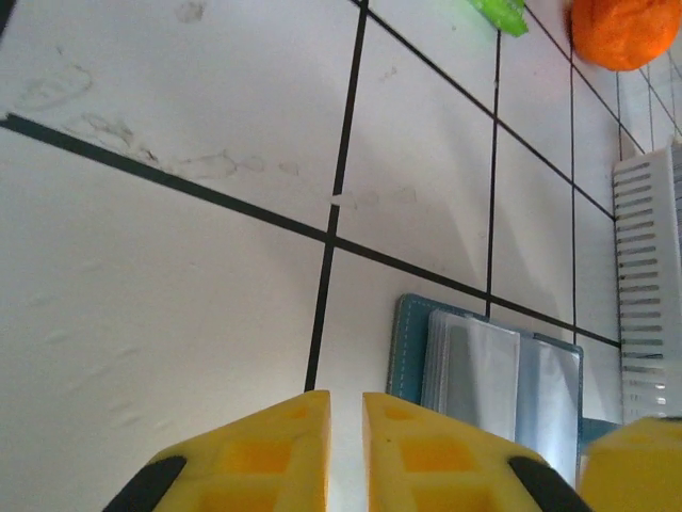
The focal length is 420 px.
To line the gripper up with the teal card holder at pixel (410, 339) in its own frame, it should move 2.5 cm to the right and 2.6 cm down.
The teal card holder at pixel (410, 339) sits 7.1 cm from the gripper's fingertips.
